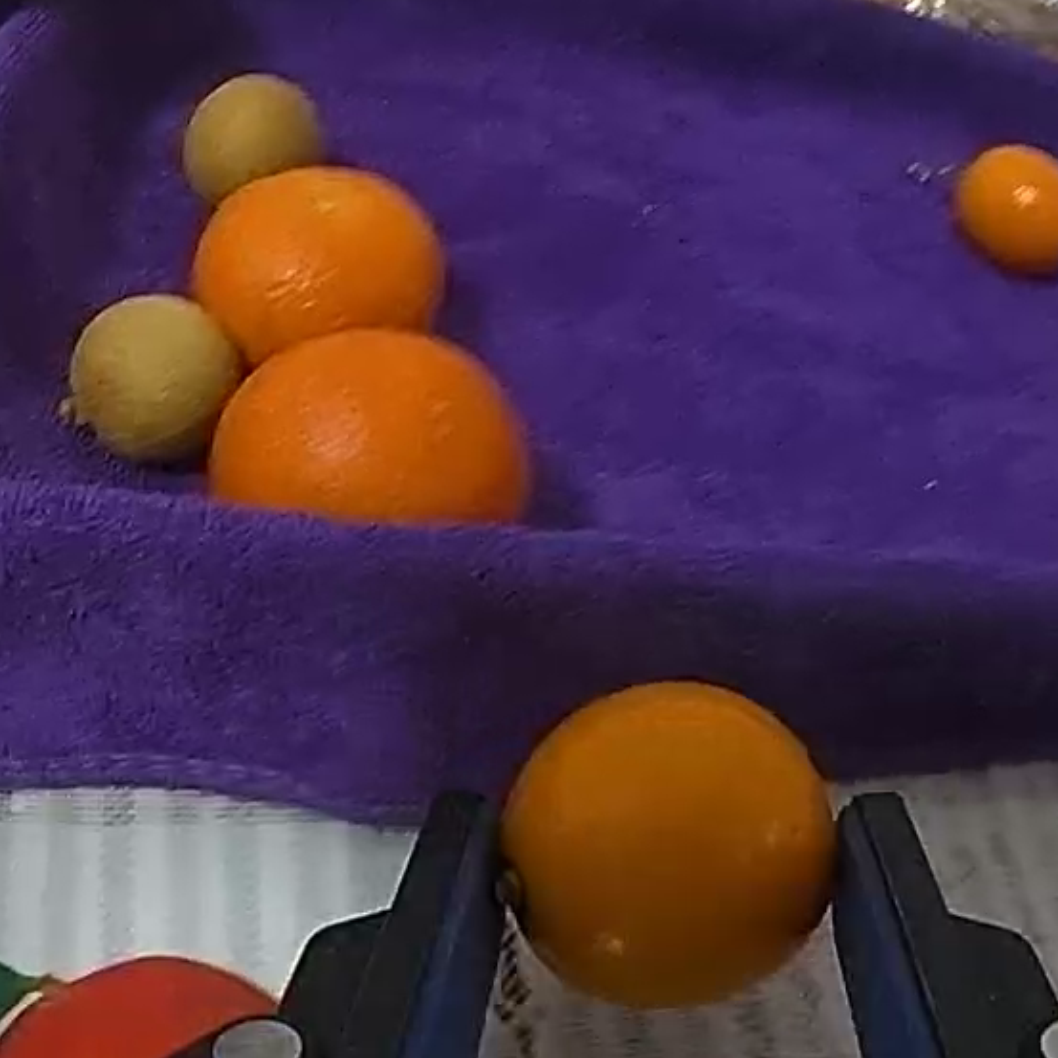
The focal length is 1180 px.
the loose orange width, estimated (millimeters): 33
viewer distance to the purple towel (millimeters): 220
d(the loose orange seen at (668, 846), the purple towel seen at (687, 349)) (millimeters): 130
